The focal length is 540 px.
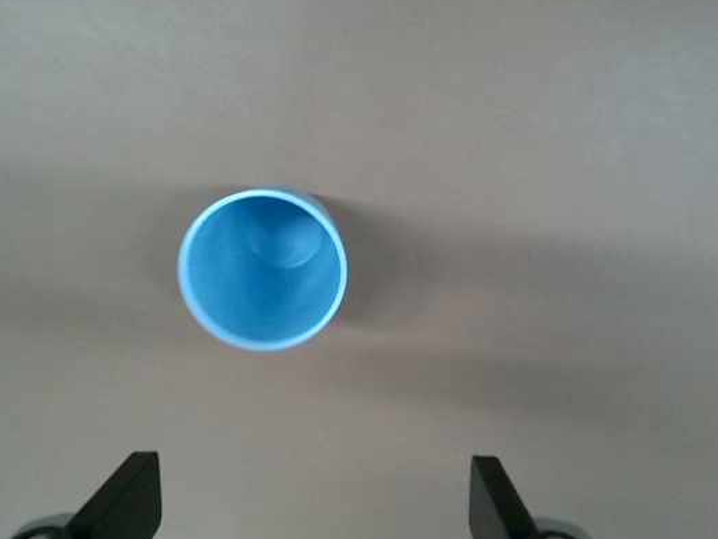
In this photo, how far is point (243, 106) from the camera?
0.332m

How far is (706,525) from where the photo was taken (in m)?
0.406

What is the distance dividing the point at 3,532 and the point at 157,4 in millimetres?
406

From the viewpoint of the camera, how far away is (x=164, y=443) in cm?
39.0

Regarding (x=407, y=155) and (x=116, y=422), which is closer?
(x=407, y=155)

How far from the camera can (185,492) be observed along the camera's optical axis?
40.0 cm

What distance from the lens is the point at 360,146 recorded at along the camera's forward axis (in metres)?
0.338

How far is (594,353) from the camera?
1.222 ft

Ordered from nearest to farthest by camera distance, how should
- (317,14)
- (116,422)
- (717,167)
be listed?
(317,14) → (717,167) → (116,422)

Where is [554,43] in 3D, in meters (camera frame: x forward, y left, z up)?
(0.323, -0.119, 0.137)

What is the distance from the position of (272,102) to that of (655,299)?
286 millimetres

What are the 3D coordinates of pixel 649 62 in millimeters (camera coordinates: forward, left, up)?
(326, -178, 127)

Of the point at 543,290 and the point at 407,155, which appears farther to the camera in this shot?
the point at 543,290

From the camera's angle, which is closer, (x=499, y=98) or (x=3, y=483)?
(x=499, y=98)

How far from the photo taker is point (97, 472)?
395 mm

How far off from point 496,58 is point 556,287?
0.503 feet

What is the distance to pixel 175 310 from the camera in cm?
36.5

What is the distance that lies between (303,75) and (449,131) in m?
0.097

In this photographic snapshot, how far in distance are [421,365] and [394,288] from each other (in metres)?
0.060

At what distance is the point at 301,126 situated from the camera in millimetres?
335

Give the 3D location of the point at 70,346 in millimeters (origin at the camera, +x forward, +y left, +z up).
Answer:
(371, 203, -54)

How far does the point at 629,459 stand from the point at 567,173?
8.64 inches

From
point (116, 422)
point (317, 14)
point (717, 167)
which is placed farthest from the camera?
point (116, 422)
